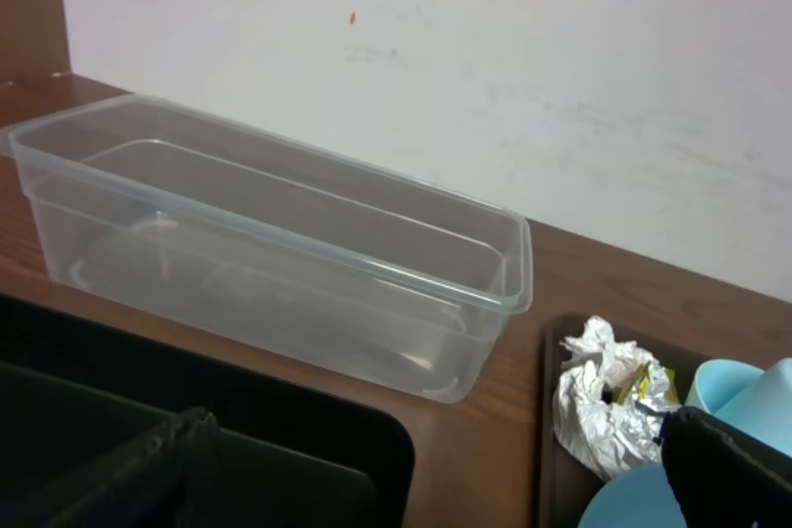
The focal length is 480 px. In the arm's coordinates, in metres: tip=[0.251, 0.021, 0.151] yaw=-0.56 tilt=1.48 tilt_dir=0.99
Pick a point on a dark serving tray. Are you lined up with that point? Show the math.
Dark serving tray: pixel (77, 382)
Spot straight below the gripper: below the image
Offset right in the image: about -0.158 m
Offset up in the image: about 0.119 m
Image right, in the arm's axes = (cos(yaw), sin(yaw)) = (cos(-0.56), sin(-0.56)) = (0.847, -0.531)
Image up, in the arm's axes = (-sin(yaw), cos(yaw)) = (0.531, 0.847)
Move = offset right * image right + offset up * image up = -0.158 * (0.847, -0.531) + 0.119 * (0.531, 0.847) = (-0.071, 0.185) m
Target = tip + move = (0.251, 0.021) + (-0.071, 0.185) = (0.180, 0.206) m
Length of the move = sqrt((-0.071)^2 + 0.185^2) = 0.198 m
Lined up (within 0.02 m)? 0.198 >= 0.02, so no
